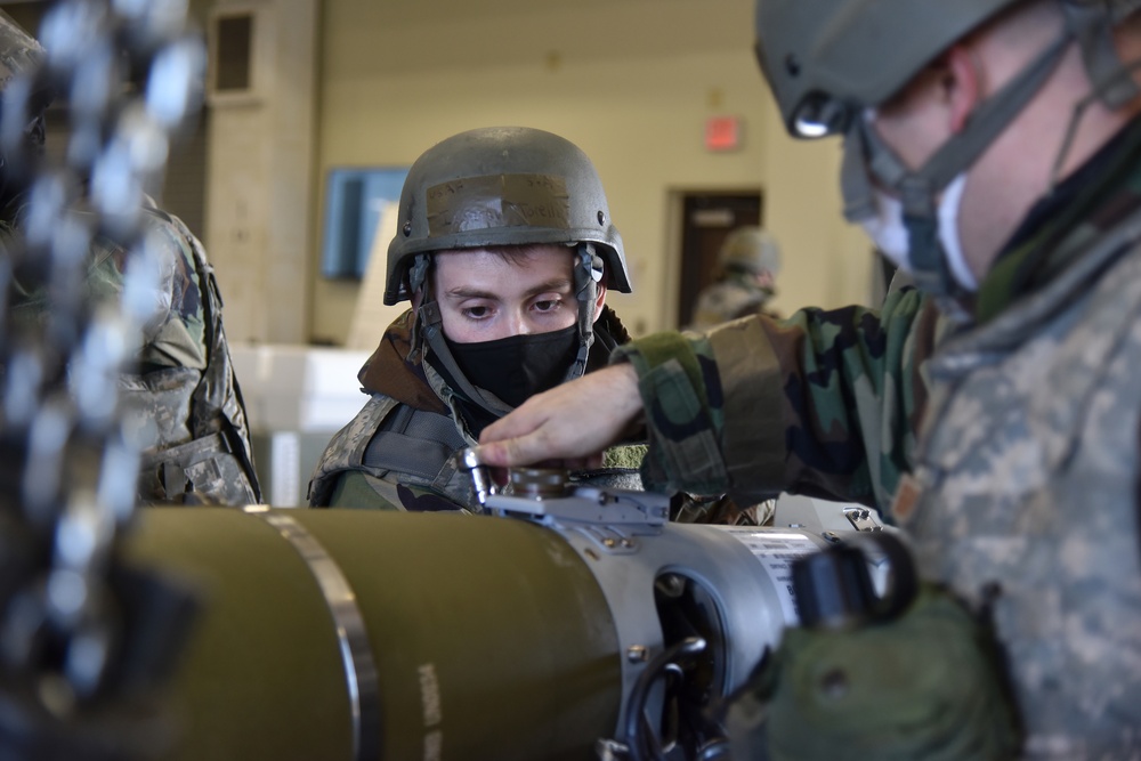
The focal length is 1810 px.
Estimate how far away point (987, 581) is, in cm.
128.9
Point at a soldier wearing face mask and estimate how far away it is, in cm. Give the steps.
Pixel: (480, 316)
Endpoints: (388, 508), (563, 138)
Apparent span = √((563 − 388)² + (508 − 138)²) = 409 px
Physical span ≈ 45.8 cm
Depth = focal length × physical span ÷ apparent span = 1810 × 45.8 ÷ 409 = 202.7 cm
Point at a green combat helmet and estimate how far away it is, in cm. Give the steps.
Pixel: (499, 216)
Endpoints: (394, 239), (608, 207)
Apparent span = √((608 − 394)² + (239 − 207)²) = 216 px
Physical span ≈ 24.5 cm
Depth = focal length × physical span ÷ apparent span = 1810 × 24.5 ÷ 216 = 205.3 cm
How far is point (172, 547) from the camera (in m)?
1.276
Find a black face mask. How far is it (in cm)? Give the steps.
Pixel: (517, 363)
Endpoints: (460, 369), (574, 356)
Apparent span = √((574 − 460)² + (369 − 356)²) = 115 px
Physical span ≈ 12.7 cm
Depth = focal length × physical span ÷ apparent span = 1810 × 12.7 ÷ 115 = 199.9 cm
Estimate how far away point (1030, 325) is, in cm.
131.2
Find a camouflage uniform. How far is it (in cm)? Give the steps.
Pixel: (426, 435)
Endpoints: (321, 458), (642, 446)
Apparent span = √((642 − 321)² + (458 − 446)²) = 321 px
Physical span ≈ 35.9 cm
Depth = focal length × physical span ÷ apparent span = 1810 × 35.9 ÷ 321 = 202.4 cm
